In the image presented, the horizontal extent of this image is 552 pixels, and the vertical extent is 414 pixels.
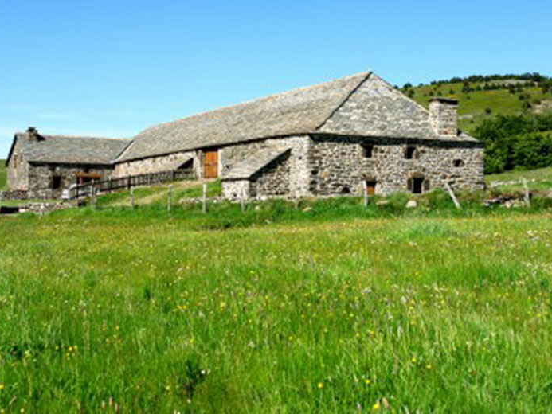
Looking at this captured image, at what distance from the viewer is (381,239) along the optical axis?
32.9ft

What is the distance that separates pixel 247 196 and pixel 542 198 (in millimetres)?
15697

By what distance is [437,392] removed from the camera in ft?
9.01

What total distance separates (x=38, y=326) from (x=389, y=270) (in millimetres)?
4196

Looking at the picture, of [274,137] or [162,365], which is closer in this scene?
[162,365]

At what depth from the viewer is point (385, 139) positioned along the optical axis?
103ft

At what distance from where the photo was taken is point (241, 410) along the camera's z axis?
8.84 feet

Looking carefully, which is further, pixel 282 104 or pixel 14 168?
pixel 14 168

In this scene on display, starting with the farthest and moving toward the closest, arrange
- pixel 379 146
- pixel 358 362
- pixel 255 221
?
pixel 379 146 > pixel 255 221 > pixel 358 362

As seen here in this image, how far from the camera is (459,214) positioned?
58.7 ft

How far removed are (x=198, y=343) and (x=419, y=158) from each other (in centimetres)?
3092

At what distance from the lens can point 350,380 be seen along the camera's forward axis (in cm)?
293

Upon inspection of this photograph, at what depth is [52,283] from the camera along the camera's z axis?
6010mm

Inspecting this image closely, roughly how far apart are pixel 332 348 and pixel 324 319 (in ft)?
2.05

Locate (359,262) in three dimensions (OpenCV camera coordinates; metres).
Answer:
(1.21, 0.80, 7.07)

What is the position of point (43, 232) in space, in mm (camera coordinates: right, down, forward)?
(-8025, 865, 16595)

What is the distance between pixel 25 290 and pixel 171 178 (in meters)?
34.0

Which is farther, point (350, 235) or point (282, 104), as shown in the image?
point (282, 104)

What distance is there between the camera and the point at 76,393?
9.43 ft

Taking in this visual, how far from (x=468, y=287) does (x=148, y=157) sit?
4347cm

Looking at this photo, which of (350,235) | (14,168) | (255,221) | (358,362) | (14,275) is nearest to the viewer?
(358,362)

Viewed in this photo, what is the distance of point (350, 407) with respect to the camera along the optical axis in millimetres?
2612

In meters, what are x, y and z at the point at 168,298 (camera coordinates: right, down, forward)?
(-1.14, 0.97, 5.12)
